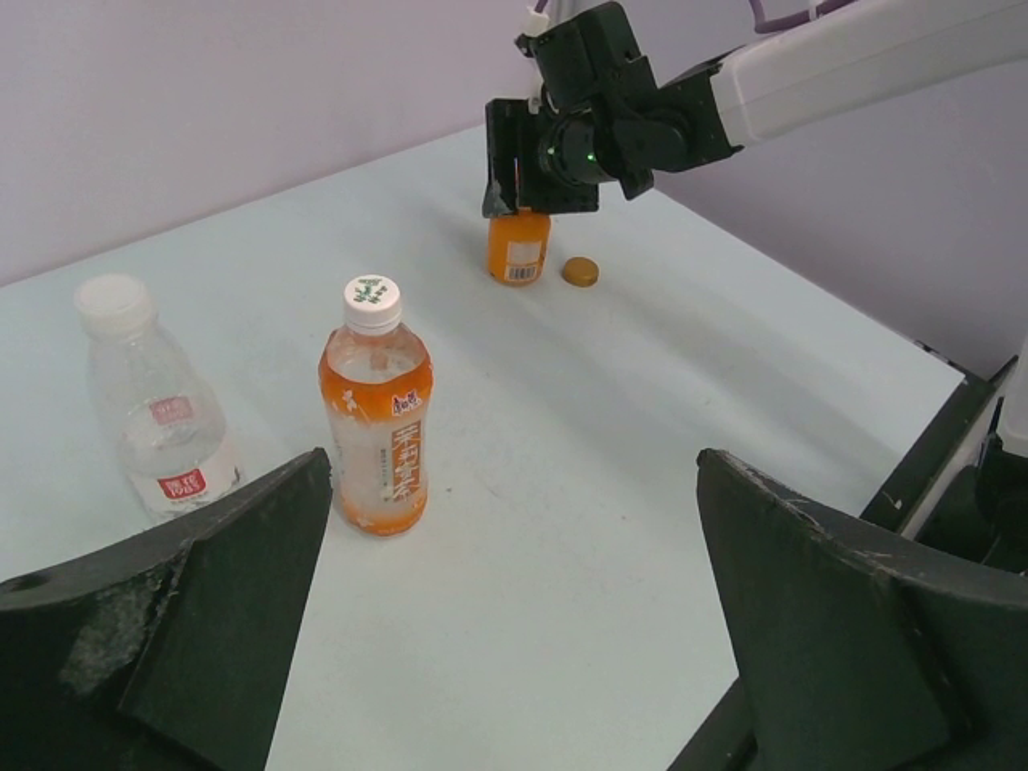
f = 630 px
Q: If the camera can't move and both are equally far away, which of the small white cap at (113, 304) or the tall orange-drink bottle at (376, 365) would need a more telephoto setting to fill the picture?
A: the small white cap
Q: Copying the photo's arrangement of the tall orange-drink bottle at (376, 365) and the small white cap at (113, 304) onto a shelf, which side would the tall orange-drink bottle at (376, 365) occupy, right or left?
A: right
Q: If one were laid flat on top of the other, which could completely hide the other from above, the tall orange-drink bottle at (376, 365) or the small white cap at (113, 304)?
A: the tall orange-drink bottle
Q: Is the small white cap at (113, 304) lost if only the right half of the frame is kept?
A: yes
